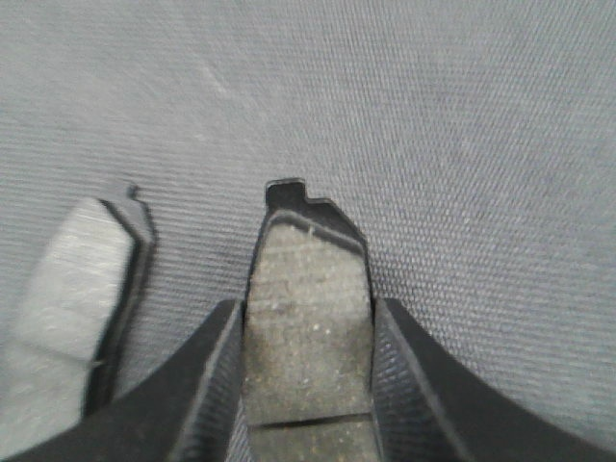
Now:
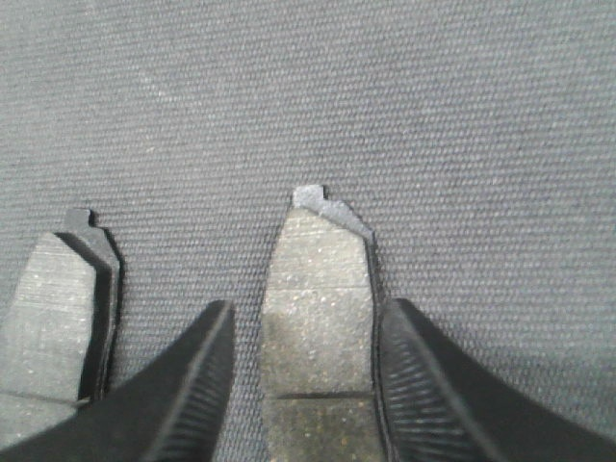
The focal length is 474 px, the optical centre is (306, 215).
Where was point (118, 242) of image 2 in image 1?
[153, 217]
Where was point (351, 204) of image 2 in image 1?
[382, 219]
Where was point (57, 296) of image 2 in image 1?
[89, 259]
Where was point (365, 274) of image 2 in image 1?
moved
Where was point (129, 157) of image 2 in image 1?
[177, 139]
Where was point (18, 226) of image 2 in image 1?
[56, 186]
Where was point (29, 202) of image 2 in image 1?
[71, 165]
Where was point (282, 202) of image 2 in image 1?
hidden
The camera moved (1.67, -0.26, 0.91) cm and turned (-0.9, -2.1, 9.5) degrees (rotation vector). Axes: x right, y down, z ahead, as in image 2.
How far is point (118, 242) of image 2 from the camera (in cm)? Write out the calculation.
In image 1: (153, 217)
Lens distortion: small
With the camera's turn undone = (153, 217) rotated by (0.9, 2.1, -9.5) degrees = (174, 233)
Parallax in x = 174 − 118 = 56 px
Pixels from centre = 174 − 306 = -132 px
Depth = (focal length × move right − pixels from centre × move ahead) ÷ parallax = (474 × 1.67 − (-132) × 0.91) ÷ 56 = (791.58 − (-120.12)) ÷ 56 = 911.7 ÷ 56 = 16.3 cm
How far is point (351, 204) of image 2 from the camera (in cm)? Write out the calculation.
In image 1: (382, 219)
Lens distortion: small
With the camera's turn undone = (382, 219) rotated by (0.9, 2.1, -9.5) degrees = (399, 197)
Parallax in x = 399 − 351 = 48 px
Pixels from centre = 399 − 306 = 93 px
Depth = (focal length × move right − pixels from centre × move ahead) ÷ parallax = (474 × 1.67 − 93 × 0.91) ÷ 48 = (791.58 − 84.63) ÷ 48 = 706.95 ÷ 48 = 14.7 cm
